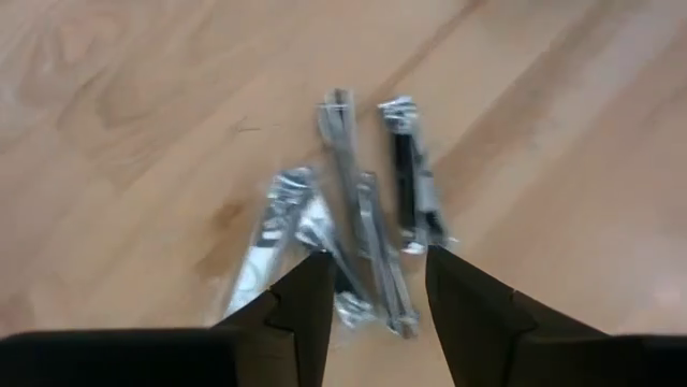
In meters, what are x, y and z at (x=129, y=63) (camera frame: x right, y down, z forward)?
(-0.104, -0.064, 0.164)

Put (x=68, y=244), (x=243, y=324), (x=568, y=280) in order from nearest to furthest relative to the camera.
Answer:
1. (x=243, y=324)
2. (x=68, y=244)
3. (x=568, y=280)

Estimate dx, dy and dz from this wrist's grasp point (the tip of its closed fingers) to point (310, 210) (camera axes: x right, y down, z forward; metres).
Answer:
(-0.027, -0.013, 0.058)

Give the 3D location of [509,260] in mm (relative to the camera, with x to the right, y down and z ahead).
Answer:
(89, 34, 189)

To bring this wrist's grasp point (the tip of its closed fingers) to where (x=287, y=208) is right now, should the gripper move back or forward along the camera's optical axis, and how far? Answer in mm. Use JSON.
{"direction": "forward", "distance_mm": 54}

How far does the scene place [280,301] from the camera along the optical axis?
0.069 meters

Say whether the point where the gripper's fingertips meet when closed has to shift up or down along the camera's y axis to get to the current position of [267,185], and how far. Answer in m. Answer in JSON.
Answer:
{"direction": "up", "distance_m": 0.025}

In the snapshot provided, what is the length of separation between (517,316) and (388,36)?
0.515ft

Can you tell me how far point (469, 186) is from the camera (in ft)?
0.608

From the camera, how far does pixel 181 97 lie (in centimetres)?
16.7

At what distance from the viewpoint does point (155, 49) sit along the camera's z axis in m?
0.166

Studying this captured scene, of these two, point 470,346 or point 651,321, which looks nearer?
point 470,346

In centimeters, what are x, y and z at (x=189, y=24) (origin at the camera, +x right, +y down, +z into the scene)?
(-7.6, -8.4, 16.8)

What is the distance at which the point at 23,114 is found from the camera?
159mm

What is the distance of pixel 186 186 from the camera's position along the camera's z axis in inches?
6.62

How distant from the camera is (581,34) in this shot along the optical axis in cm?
19.2

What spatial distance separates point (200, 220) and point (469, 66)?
0.160 metres

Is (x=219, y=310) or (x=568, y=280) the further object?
(x=568, y=280)

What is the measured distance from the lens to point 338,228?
175 mm

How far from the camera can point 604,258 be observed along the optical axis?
7.70 inches

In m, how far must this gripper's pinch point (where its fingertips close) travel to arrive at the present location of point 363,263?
0.067

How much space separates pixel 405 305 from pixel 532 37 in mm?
160

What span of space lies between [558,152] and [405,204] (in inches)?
3.71

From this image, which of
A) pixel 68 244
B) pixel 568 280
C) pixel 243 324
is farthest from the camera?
pixel 568 280

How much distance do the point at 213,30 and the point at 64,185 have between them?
0.101 m

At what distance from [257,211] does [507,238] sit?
13.3cm
